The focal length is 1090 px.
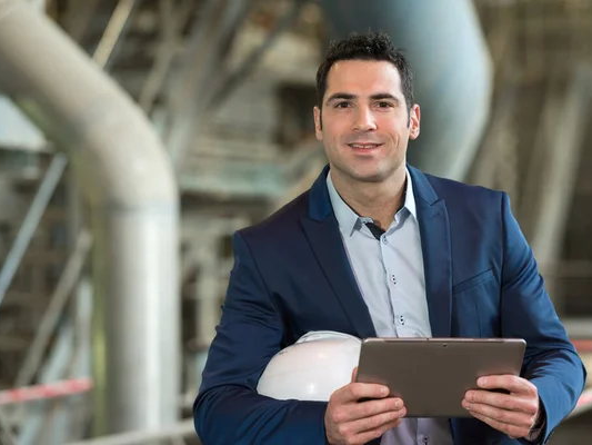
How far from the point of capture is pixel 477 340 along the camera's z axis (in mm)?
1836

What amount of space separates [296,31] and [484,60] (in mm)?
11872

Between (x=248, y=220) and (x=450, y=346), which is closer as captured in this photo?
(x=450, y=346)

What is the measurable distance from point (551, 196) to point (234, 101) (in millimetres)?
6364

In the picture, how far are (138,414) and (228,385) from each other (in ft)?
15.3

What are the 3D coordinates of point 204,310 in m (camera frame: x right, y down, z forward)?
(-1.29, 1.25, 15.47)

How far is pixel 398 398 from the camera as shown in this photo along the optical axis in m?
1.88

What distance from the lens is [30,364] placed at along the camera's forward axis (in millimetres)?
10257

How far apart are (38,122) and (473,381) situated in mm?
4603

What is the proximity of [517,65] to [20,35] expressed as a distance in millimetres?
14958

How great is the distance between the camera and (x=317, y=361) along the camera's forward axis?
2090 millimetres

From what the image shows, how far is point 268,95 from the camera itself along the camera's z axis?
1737cm

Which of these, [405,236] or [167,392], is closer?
[405,236]

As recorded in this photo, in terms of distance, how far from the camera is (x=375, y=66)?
2.11m

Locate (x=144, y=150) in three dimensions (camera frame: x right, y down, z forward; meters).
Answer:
(-0.88, -0.42, 6.35)

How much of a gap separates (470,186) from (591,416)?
170 inches

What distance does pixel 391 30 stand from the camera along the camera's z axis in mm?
4044

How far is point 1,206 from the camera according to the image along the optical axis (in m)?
10.3

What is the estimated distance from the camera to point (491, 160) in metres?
20.0

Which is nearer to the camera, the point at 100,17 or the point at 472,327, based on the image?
the point at 472,327

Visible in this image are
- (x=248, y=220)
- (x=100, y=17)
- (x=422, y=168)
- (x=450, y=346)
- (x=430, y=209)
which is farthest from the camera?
(x=248, y=220)

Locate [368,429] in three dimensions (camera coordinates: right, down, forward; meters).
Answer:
(0.12, 0.36, 1.88)

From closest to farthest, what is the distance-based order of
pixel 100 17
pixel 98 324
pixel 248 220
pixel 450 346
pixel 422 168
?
pixel 450 346 < pixel 422 168 < pixel 98 324 < pixel 100 17 < pixel 248 220
